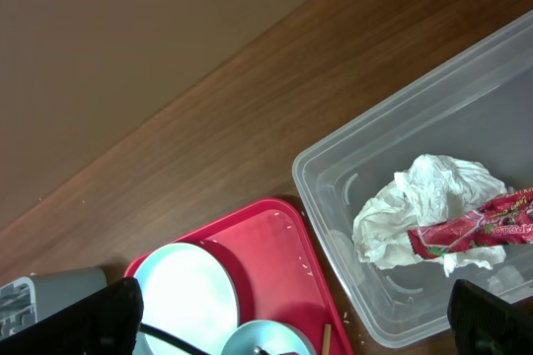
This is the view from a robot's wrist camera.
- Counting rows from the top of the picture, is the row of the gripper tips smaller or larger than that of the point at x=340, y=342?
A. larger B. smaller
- B. smaller
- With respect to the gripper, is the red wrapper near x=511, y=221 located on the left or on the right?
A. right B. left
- A. right
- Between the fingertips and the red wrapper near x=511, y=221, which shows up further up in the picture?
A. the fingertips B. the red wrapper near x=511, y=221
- B. the red wrapper near x=511, y=221
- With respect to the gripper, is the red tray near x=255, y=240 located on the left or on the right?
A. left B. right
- A. left
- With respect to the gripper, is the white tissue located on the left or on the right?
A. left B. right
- B. right
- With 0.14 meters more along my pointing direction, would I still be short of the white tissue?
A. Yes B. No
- A. Yes
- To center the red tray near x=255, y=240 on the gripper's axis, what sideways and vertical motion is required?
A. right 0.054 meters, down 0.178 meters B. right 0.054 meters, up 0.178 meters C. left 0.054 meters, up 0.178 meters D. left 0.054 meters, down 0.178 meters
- D. left 0.054 meters, down 0.178 meters
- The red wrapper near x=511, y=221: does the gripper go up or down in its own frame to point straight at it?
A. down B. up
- A. down
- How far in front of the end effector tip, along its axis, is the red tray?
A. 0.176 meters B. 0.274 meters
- B. 0.274 meters
